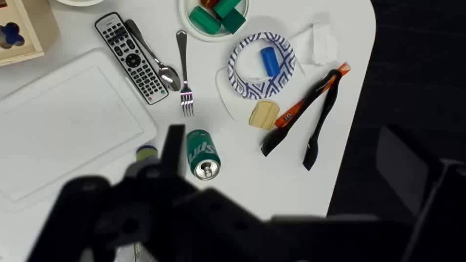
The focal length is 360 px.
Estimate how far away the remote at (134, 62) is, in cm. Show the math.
True size ~ 20.4 cm
Edge pixels: (103, 16), (160, 100)
Apparent size = sqrt((160 - 103)**2 + (100 - 16)**2) = 102 px
Depth = focal length * true size / apparent size = 360 * 20.4 / 102 = 72.0 cm
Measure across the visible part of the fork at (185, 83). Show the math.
True size ~ 19.8 cm
Edge pixels: (181, 29), (188, 116)
Apparent size = sqrt((188 - 181)**2 + (116 - 29)**2) = 87 px
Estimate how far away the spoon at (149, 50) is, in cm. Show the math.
True size ~ 18.1 cm
Edge pixels: (127, 20), (179, 90)
Apparent size = sqrt((179 - 127)**2 + (90 - 20)**2) = 87 px
Depth = focal length * true size / apparent size = 360 * 18.1 / 87 = 74.9 cm
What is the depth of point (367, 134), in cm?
208.9
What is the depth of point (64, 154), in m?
0.66
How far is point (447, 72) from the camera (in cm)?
202.6
